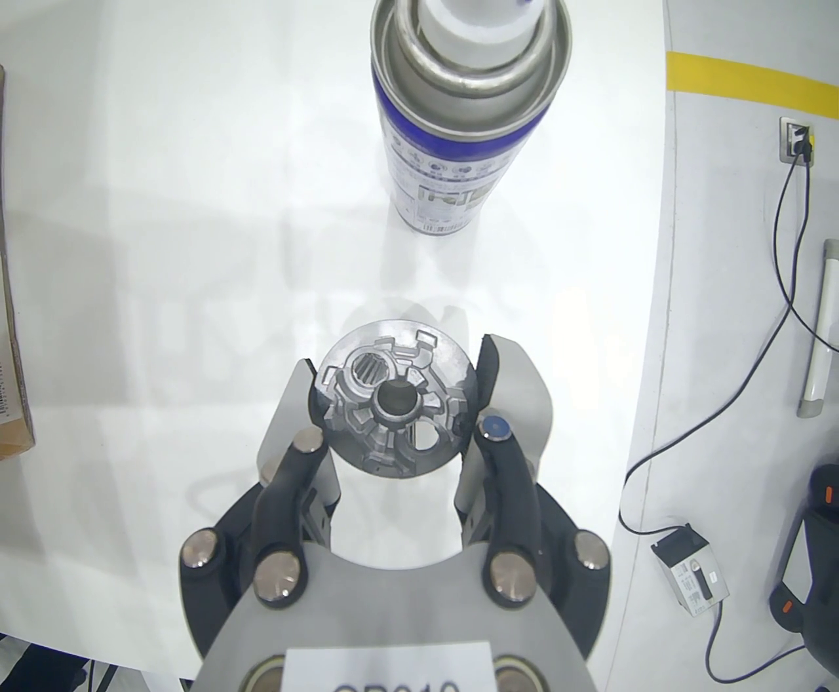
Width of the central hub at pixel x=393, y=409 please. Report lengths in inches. around 0.5 inches
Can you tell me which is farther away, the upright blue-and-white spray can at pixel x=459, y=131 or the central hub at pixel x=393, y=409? the central hub
